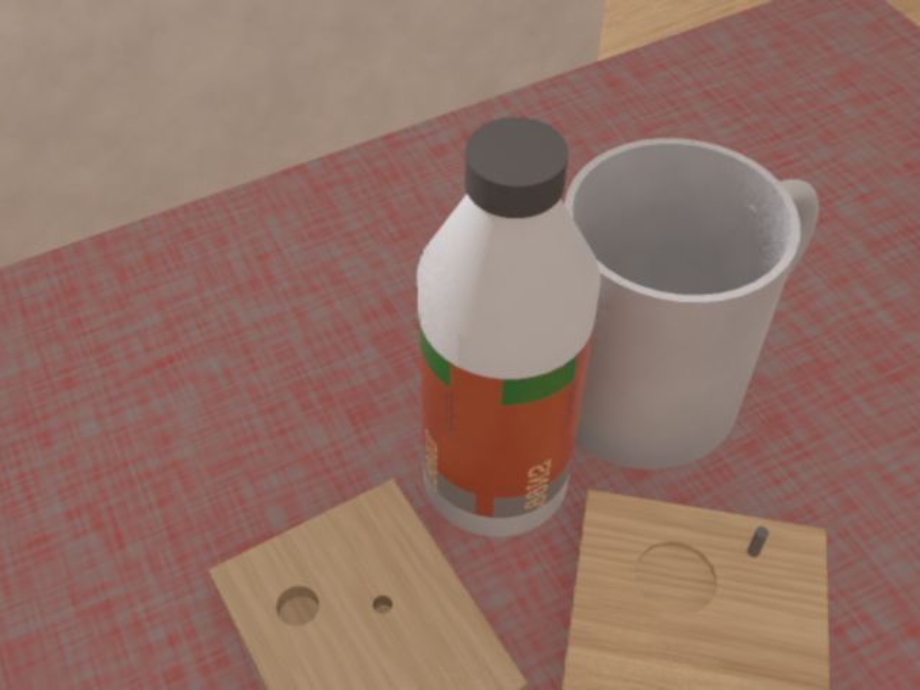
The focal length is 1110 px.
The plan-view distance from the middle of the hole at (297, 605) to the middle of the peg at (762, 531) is 17.4 cm.
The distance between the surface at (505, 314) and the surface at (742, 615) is 15.8 cm.
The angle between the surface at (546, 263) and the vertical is 26°.
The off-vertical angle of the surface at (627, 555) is 90°.
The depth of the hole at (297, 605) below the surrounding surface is 0.9 cm.
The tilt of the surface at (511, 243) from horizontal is 64°.
